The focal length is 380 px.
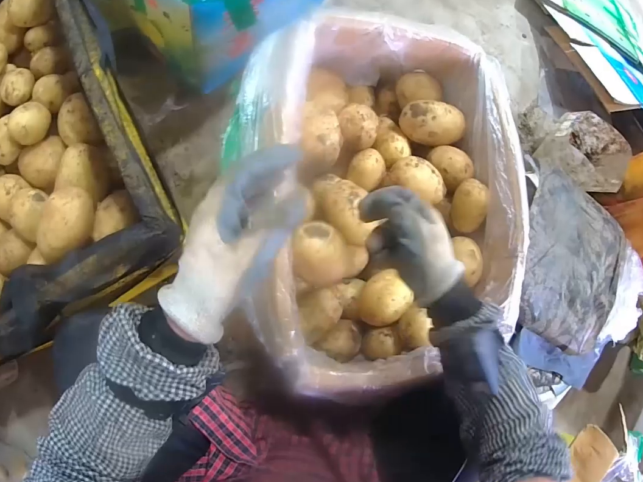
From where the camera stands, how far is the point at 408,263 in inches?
14.63

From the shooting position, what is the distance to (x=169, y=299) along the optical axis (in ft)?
0.787

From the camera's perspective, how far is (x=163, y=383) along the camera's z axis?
241 mm

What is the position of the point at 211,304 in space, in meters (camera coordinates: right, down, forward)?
(-0.072, 0.042, 0.236)

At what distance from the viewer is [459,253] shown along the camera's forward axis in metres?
0.543

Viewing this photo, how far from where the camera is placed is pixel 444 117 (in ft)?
1.889

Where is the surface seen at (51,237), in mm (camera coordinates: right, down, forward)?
(-280, -3, 318)

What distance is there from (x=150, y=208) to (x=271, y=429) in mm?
402

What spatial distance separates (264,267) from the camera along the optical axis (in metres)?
0.248

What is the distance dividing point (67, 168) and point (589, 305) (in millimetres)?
906

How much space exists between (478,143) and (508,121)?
2.49 inches

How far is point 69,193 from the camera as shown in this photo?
330mm

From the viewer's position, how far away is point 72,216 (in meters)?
0.327

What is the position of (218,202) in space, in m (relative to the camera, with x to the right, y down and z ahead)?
(-0.070, -0.026, 0.248)

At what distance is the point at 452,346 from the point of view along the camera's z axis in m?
0.338

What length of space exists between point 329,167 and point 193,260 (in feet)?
1.117
